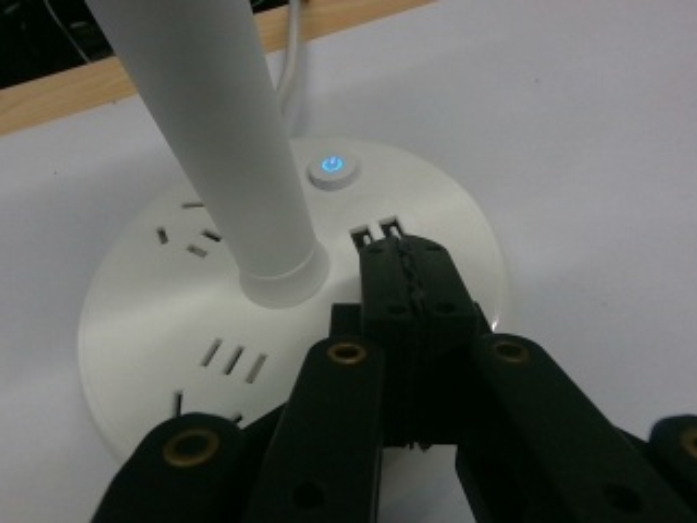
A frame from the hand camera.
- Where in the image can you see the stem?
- <221, 140>
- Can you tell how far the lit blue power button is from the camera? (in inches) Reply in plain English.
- The distance from the camera to the lit blue power button is 5.8 inches.
